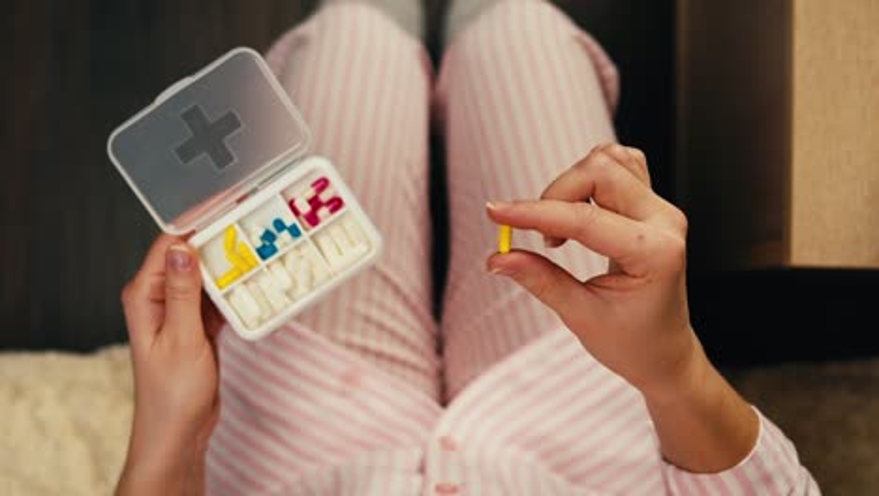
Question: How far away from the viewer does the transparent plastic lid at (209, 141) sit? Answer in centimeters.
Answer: 66.1cm.

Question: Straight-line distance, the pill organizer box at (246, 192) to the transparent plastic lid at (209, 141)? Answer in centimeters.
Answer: 3.2cm.

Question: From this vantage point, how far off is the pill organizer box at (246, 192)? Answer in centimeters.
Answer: 66.4cm.

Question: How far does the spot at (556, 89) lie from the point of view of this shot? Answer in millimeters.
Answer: 762mm.

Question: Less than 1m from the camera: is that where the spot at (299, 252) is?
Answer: Yes.

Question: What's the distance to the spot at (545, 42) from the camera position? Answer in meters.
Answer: 0.777m.

